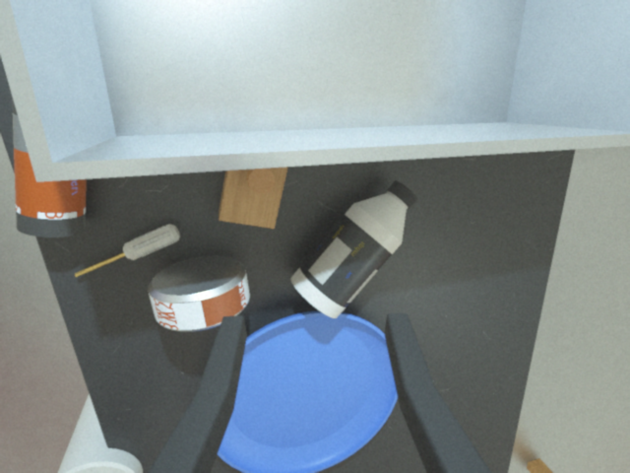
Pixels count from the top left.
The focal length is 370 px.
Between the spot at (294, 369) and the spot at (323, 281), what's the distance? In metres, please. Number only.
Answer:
0.150
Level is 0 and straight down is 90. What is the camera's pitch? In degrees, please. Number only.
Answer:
64
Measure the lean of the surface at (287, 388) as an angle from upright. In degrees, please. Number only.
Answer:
90
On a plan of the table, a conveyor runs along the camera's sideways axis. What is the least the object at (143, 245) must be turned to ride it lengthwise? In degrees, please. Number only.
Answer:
20
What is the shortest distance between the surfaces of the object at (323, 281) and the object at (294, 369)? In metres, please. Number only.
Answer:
0.005
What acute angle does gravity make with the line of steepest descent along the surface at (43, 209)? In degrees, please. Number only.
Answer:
85
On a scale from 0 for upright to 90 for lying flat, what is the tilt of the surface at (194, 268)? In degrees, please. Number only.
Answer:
0
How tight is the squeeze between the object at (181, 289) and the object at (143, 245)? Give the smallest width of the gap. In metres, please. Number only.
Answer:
0.018
